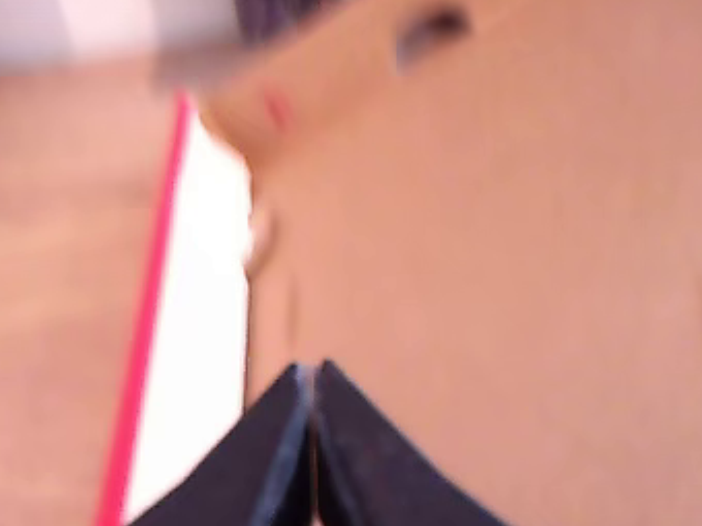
the spot at pixel (149,475) z distance from camera (m) ... 0.268
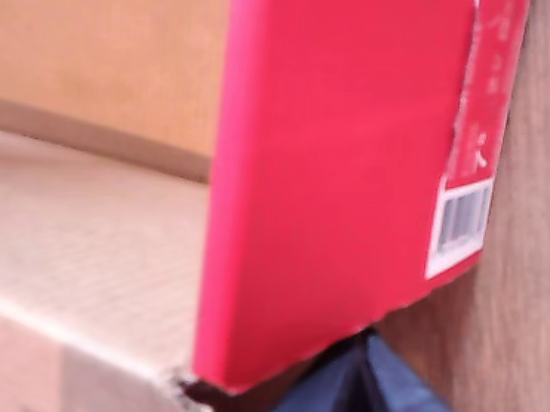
the spot at pixel (403,97) z distance from camera (m) ... 0.115
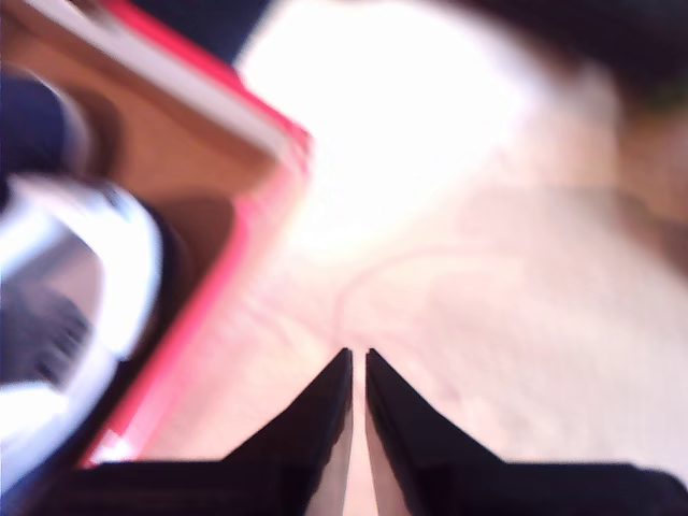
the spot at pixel (645,42) z distance from camera (m) ... 0.290
